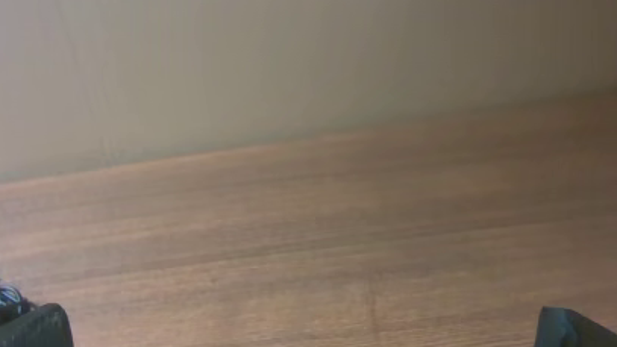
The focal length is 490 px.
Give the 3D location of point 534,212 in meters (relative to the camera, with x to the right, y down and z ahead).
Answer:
(0.198, 0.034, 0.431)

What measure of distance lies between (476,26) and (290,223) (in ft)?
1.14

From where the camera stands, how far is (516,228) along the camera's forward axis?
41.5cm

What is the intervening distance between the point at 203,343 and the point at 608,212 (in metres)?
0.34

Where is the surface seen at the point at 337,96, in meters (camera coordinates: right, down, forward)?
(0.037, -0.099, 0.627)

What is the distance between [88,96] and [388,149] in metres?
0.37

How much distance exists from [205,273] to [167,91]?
0.28 metres

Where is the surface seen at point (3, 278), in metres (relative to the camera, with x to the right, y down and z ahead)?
(-0.277, 0.095, 0.449)

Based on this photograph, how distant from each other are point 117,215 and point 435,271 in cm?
33.3

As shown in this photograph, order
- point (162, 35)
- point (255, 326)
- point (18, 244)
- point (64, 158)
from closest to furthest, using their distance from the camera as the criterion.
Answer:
point (255, 326) → point (18, 244) → point (162, 35) → point (64, 158)

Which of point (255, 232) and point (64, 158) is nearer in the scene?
point (255, 232)

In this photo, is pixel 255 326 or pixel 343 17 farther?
pixel 343 17

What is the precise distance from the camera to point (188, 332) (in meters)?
0.36

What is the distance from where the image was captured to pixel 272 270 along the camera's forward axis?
0.41m

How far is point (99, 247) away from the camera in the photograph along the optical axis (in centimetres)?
47.4

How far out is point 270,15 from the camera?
0.58 metres

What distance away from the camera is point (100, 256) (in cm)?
46.0

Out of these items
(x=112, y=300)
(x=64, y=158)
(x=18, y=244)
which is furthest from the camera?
(x=64, y=158)

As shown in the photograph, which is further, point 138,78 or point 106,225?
point 138,78

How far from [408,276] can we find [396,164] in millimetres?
184

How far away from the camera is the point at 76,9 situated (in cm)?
55.7

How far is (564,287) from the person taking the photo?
34.9cm

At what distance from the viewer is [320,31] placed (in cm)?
58.8
